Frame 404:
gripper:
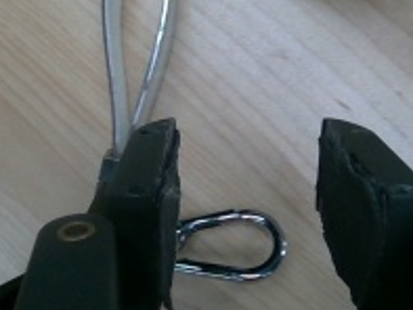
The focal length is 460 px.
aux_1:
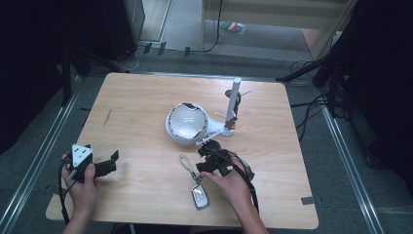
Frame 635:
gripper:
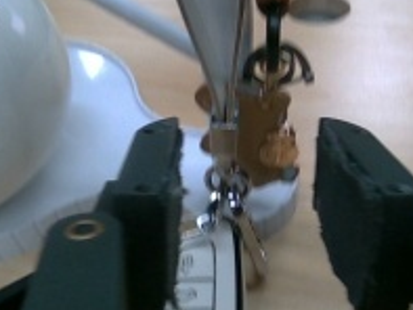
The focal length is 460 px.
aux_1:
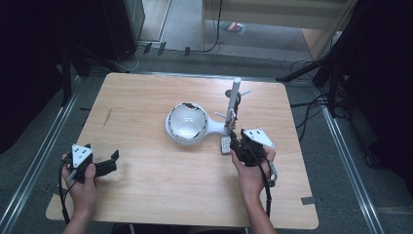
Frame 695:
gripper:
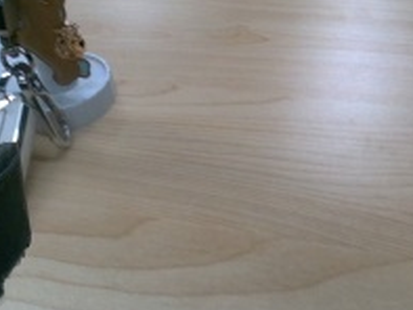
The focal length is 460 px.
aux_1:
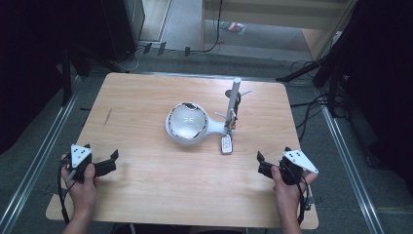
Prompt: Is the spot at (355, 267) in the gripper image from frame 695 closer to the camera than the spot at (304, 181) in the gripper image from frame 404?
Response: No.

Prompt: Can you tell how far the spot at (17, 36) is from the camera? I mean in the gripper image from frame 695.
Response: 8.2 inches.

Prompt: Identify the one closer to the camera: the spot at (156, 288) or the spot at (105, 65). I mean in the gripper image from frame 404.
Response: The spot at (156, 288).

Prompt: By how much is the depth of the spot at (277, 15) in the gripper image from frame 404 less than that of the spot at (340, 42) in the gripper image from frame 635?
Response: 6.3 inches.

